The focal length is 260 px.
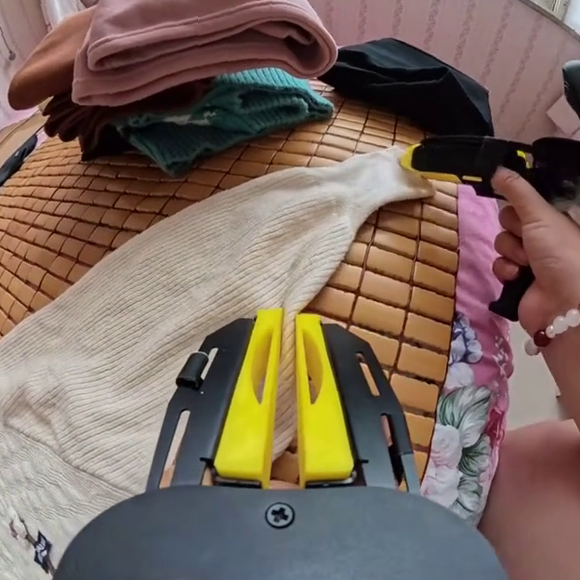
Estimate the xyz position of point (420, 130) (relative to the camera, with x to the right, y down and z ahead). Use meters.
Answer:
(0.193, -0.241, 0.324)

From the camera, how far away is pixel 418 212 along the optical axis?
25.2cm

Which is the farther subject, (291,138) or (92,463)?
(291,138)

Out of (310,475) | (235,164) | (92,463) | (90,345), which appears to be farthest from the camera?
(235,164)

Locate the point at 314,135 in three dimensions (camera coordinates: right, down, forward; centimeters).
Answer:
(3.2, -20.3, 31.0)

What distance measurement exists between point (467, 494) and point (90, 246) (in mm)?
450

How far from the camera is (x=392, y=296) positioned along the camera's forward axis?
0.211 metres

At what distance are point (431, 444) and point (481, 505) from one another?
0.308ft

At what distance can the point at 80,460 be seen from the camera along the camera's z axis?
0.133m

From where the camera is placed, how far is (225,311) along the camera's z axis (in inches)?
7.67

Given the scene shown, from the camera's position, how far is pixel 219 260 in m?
0.217

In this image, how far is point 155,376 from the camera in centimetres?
17.6

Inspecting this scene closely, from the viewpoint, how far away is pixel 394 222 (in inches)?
9.67

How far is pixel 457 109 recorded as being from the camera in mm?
280

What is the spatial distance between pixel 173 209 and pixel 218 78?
6.44 inches

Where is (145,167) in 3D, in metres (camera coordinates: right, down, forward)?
(-0.195, -0.168, 0.304)

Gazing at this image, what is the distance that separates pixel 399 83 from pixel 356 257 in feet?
0.955

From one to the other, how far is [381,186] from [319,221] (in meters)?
0.084

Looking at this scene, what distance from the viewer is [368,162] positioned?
0.268 meters

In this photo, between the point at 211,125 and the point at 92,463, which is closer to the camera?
the point at 92,463

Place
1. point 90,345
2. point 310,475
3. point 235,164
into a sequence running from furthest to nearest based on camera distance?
point 235,164
point 90,345
point 310,475

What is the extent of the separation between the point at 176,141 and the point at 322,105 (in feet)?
0.648
